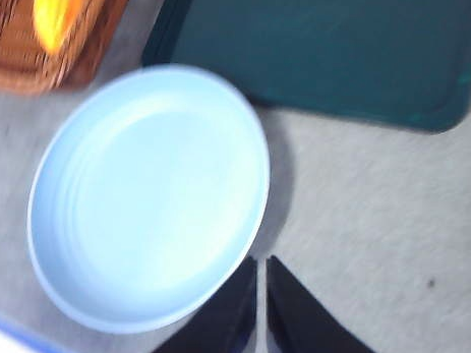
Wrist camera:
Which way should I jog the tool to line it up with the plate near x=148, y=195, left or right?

left

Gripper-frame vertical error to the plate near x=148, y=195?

3.3 inches down

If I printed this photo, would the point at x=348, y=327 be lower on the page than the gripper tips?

yep

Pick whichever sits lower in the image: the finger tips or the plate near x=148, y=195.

the finger tips

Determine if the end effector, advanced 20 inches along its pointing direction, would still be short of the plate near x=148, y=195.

nope

